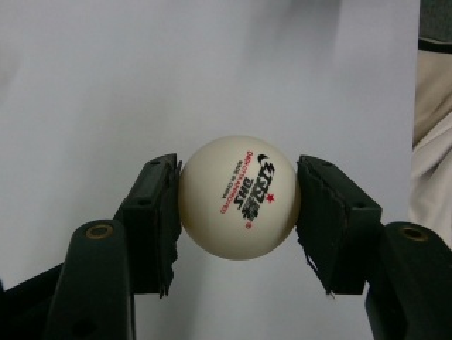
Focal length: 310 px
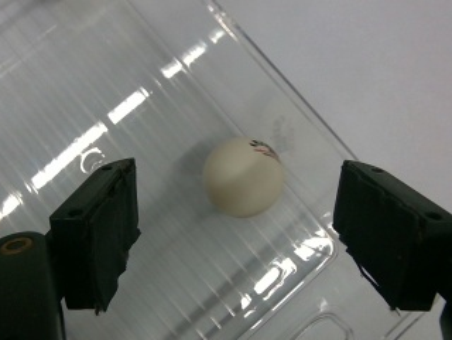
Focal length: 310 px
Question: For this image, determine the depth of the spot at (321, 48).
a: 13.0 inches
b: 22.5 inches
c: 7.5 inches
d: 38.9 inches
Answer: c: 7.5 inches

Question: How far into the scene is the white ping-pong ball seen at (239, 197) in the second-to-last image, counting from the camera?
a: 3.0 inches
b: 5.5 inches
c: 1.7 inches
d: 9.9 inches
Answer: a: 3.0 inches

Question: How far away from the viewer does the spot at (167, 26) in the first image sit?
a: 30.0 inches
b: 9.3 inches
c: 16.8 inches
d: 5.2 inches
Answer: b: 9.3 inches

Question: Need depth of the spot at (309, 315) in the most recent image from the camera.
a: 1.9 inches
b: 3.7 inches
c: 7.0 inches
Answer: c: 7.0 inches

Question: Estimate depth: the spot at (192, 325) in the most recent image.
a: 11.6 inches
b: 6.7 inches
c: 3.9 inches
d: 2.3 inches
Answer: b: 6.7 inches

